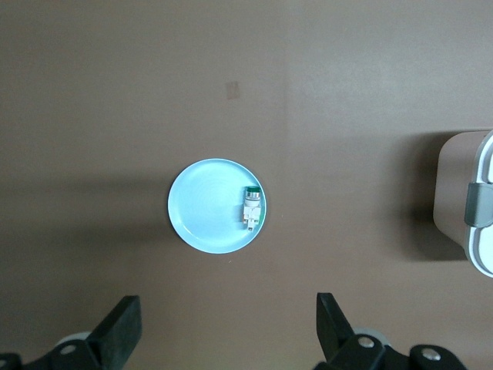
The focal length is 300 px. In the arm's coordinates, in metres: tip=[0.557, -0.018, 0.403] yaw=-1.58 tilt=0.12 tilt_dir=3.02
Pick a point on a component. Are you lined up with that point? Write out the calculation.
Component: pixel (252, 210)
Going straight down, the gripper lands at: (246, 176)
Gap right in the image ≈ 0.011 m
Gap up in the image ≈ -0.058 m
Image right, in the arm's axes = (cos(yaw), sin(yaw)) = (cos(-1.58), sin(-1.58)) = (-0.009, -1.000)
Image up, in the arm's axes = (-sin(yaw), cos(yaw)) = (1.000, -0.009)
Move = gap right × image right + gap up × image up = 0.011 × (-0.009, -1.000) + (-0.058) × (1.000, -0.009) = (-0.058, -0.010) m
New position = tip + move = (0.557, -0.018) + (-0.058, -0.010) = (0.499, -0.028) m
Length of the move = √((-0.058)² + (-0.010)²) = 0.059 m
Lined up (within 0.02 m)? 0.059 ≥ 0.02, so no
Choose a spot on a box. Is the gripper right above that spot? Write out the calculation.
Box: pixel (481, 209)
Going straight down, the gripper lands at: (246, 176)
Gap right in the image ≈ 0.335 m
Gap up in the image ≈ -0.028 m
Image right, in the arm's axes = (cos(yaw), sin(yaw)) = (cos(-1.58), sin(-1.58)) = (-0.009, -1.000)
Image up, in the arm's axes = (-sin(yaw), cos(yaw)) = (1.000, -0.009)
Move = gap right × image right + gap up × image up = 0.335 × (-0.009, -1.000) + (-0.028) × (1.000, -0.009) = (-0.031, -0.335) m
New position = tip + move = (0.557, -0.018) + (-0.031, -0.335) = (0.526, -0.353) m
Length of the move = √((-0.031)² + (-0.335)²) = 0.336 m
Lined up (within 0.02 m)? 0.336 ≥ 0.02, so no
